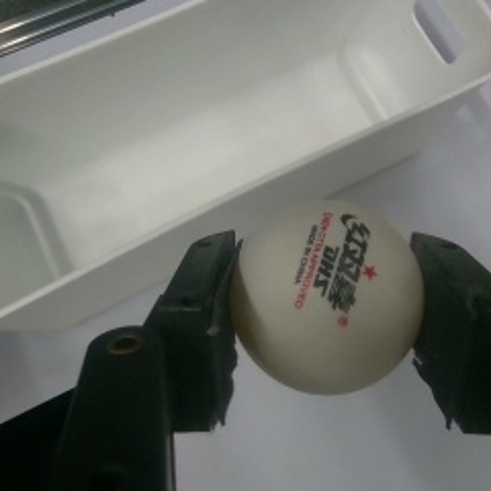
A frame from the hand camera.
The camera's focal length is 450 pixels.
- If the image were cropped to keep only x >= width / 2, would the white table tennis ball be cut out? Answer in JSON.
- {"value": "no"}
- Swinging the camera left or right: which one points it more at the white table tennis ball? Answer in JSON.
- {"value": "right"}
